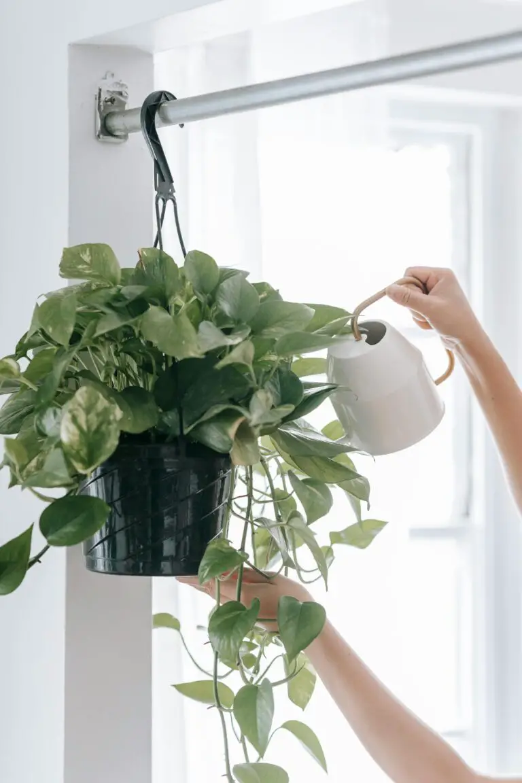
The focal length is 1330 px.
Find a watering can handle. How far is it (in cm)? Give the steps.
Position in the image: (380, 297)
Edges: (370, 297), (454, 368)
Span in pixels = sqrt((454 - 370)^2 + (368 - 297)^2) = 110 px
True span ≈ 13.3 cm
Depth = focal length * true span / span in pixels = 1330 * 13.3 / 110 = 160.8 cm
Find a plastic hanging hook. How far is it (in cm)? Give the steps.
Position in the image: (160, 165)
Edges: (151, 93), (184, 254)
Span in pixels = sqrt((184 - 151)^2 + (254 - 93)^2) = 164 px
True span ≈ 21.4 cm
Depth = focal length * true span / span in pixels = 1330 * 21.4 / 164 = 173.5 cm
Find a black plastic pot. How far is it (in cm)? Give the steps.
Position in the image: (158, 508)
Edges: (96, 571), (215, 452)
Span in pixels = sqrt((215 - 96)^2 + (571 - 452)^2) = 168 px
True span ≈ 19.2 cm
Depth = focal length * true span / span in pixels = 1330 * 19.2 / 168 = 152.0 cm
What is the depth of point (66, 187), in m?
1.94
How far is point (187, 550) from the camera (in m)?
1.53
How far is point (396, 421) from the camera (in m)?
1.60
